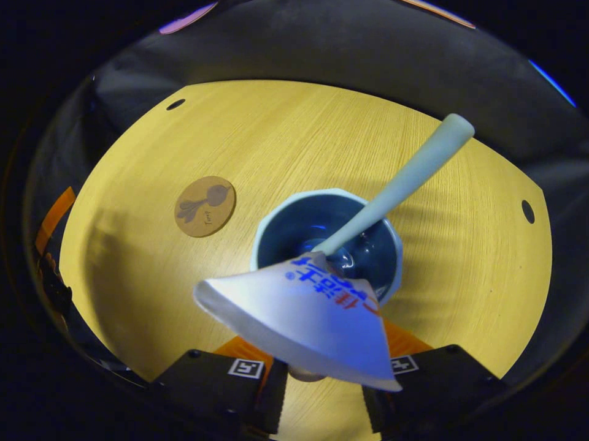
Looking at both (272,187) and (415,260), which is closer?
(415,260)

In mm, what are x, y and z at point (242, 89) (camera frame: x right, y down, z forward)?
(-125, -321, 328)

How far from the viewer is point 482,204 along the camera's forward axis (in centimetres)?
18.5

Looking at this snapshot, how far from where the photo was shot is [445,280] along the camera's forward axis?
15.7cm

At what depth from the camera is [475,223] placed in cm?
17.7

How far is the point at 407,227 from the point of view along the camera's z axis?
0.613ft

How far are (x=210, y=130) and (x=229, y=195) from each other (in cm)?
15.9

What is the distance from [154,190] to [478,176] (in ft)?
1.630

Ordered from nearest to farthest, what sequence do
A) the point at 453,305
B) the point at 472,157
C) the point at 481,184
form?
the point at 453,305 < the point at 481,184 < the point at 472,157

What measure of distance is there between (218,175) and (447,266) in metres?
0.296

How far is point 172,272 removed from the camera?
0.191 meters

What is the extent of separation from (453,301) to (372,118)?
1.027 ft

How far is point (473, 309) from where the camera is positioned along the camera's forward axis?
13.5cm

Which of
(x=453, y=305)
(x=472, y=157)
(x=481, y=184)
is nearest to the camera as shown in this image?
(x=453, y=305)

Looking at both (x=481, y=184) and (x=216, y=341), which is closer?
(x=216, y=341)

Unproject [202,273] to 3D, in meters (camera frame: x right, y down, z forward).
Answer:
(-0.100, 0.062, 0.189)

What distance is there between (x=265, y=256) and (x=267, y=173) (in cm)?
15.4

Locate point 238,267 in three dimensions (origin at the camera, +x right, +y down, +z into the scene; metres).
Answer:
(-0.057, 0.053, 0.188)

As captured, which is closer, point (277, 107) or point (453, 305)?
point (453, 305)

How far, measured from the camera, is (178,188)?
0.232 metres

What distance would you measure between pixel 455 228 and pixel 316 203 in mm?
193

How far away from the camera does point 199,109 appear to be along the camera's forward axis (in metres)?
0.312

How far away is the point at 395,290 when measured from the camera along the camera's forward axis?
0.259 ft
